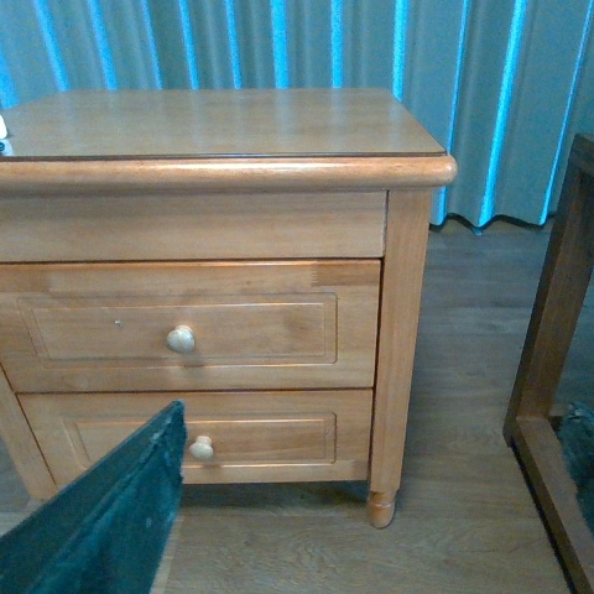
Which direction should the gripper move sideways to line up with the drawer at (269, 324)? left
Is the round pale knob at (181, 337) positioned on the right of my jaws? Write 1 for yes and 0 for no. 0
